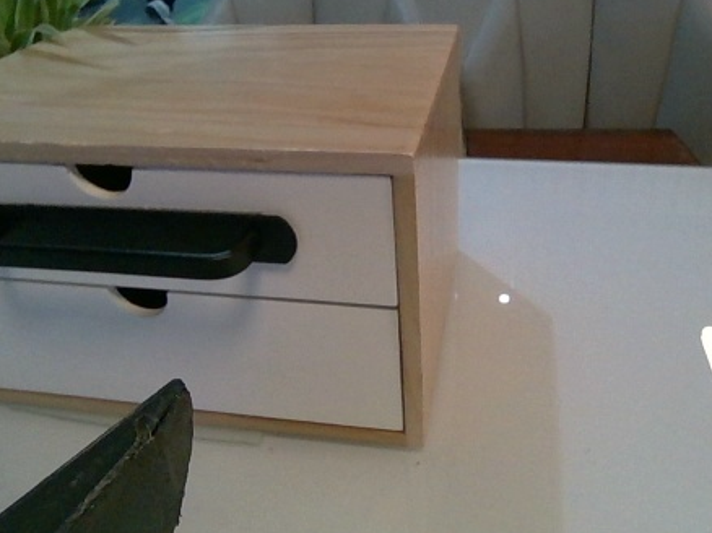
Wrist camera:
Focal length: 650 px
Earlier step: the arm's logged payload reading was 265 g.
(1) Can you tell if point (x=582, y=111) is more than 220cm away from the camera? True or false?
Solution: False
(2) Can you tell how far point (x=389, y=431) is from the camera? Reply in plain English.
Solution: The z-distance from the camera to point (x=389, y=431) is 43cm.
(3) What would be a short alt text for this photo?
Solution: Small wooden desktop organizer on a white table
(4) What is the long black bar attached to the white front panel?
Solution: It is a handle.
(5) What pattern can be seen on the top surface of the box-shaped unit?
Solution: Light wood grain
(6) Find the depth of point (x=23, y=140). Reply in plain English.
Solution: The depth of point (x=23, y=140) is 36cm.
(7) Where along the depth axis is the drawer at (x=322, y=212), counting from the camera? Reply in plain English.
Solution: The range from the camera to the drawer at (x=322, y=212) is 34cm.
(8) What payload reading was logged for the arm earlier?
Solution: 265 g
